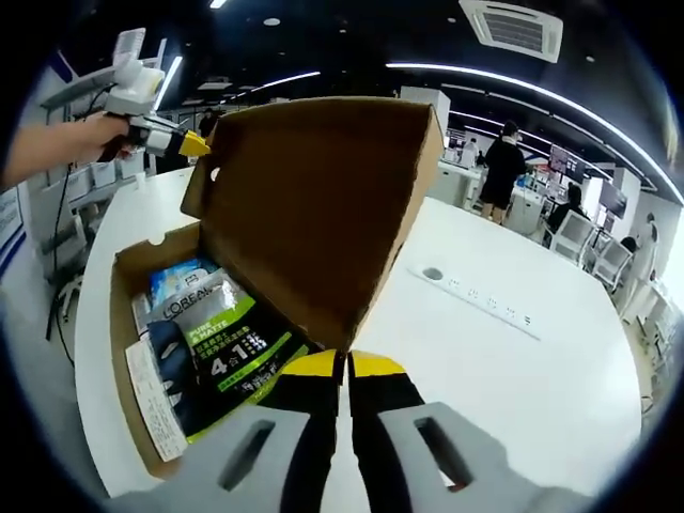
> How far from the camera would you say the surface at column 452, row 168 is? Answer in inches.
107
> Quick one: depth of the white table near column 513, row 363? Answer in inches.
9
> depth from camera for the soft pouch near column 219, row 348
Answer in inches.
6
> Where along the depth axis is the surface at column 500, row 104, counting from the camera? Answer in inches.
135
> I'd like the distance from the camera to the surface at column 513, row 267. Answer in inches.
18
